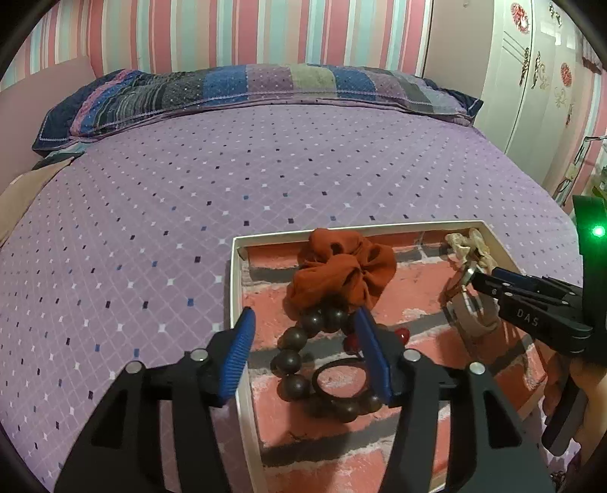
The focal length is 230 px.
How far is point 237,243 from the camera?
0.208 m

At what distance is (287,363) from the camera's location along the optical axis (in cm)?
14.8

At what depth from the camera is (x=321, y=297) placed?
16.7cm

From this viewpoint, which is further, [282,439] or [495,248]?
[495,248]

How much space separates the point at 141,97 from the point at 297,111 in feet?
2.072

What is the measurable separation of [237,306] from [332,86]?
853 mm

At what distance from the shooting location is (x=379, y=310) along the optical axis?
0.654 ft

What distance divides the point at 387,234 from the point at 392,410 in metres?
0.174

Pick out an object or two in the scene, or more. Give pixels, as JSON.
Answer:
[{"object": "dark wooden bead bracelet", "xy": [292, 360]}, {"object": "white wardrobe", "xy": [531, 76]}]

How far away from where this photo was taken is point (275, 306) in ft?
0.645

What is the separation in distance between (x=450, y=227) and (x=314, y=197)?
0.606ft

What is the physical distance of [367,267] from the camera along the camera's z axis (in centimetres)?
19.7

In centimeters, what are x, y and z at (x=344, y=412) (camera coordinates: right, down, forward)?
(2.6, 10.8, 12.5)

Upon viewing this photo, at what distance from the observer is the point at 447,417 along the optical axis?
12.6 cm

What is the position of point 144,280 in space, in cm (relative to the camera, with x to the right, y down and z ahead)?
(-16.8, 3.3, 20.3)

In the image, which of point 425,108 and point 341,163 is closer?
point 341,163

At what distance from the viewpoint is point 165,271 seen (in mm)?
213
